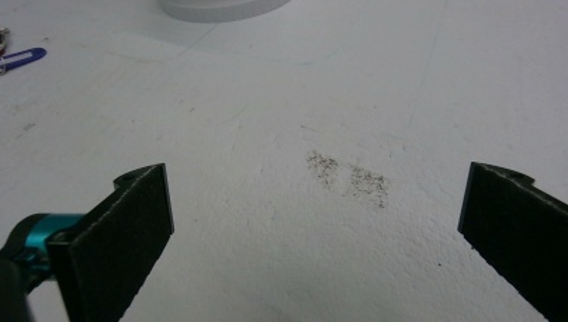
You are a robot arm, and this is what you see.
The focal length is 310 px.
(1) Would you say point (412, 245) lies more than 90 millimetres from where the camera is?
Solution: Yes.
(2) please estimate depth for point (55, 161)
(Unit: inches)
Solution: 8.1 inches.
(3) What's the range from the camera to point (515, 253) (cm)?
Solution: 7.6 centimetres.
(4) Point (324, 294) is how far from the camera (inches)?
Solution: 5.4 inches.
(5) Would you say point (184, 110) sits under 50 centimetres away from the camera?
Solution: Yes.
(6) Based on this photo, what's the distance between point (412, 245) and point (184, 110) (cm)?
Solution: 17.5 centimetres.
